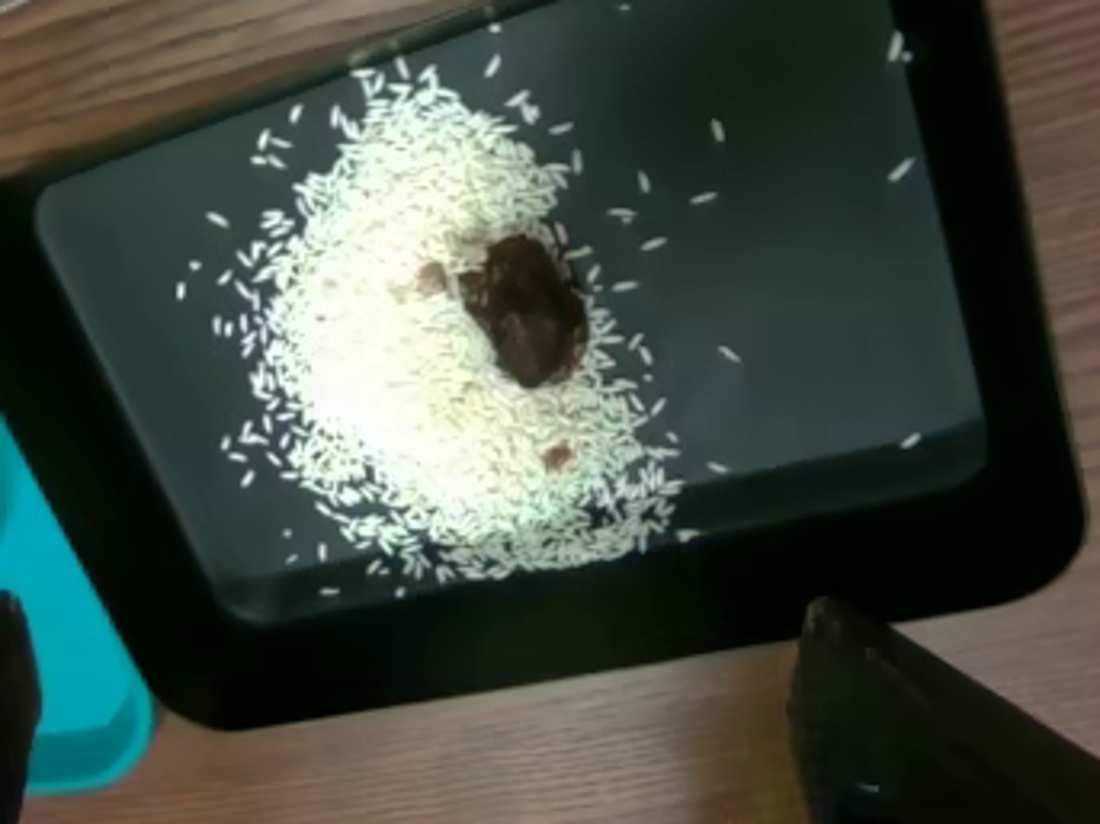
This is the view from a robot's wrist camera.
Is the black tray at (848, 270) too wide relative to a 4 inches gripper opening? Return a boolean.
true

Centring the black tray at (848, 270) horizontally in the frame: does it need to travel right or left?
left

